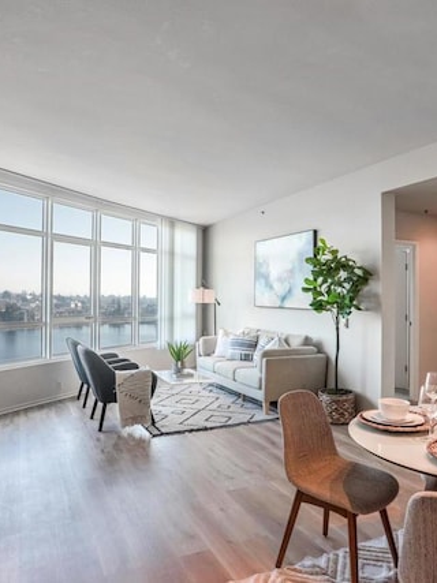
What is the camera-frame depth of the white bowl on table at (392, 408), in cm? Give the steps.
Opposite edges: (378, 408), (409, 408)
Physical size across the line of sight ≈ 13.8 cm
Size in the image = 409 − 378 = 31 px
Focal length ≈ 430 px
Distance from the camera = focal length × physical size / size in the image = 430 × 13.8 / 31 = 191.4 cm
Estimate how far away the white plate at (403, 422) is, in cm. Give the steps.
Opposite edges: (360, 416), (425, 420)
Physical size across the line of sight ≈ 29.2 cm
Size in the image = √((425 − 360)² + (420 − 416)²) = 65 px
Distance from the camera = focal length × physical size / size in the image = 430 × 29.2 / 65 = 193.2 cm
